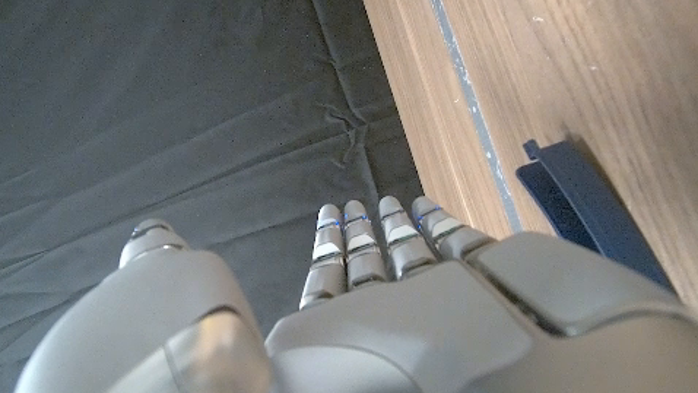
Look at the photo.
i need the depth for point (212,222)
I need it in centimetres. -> 53.9 centimetres
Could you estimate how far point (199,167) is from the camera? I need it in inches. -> 21.9 inches
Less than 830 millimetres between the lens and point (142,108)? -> yep
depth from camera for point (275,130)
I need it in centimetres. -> 55.8 centimetres
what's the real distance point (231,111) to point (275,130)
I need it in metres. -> 0.090 metres
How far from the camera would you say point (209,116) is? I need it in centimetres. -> 56.9 centimetres
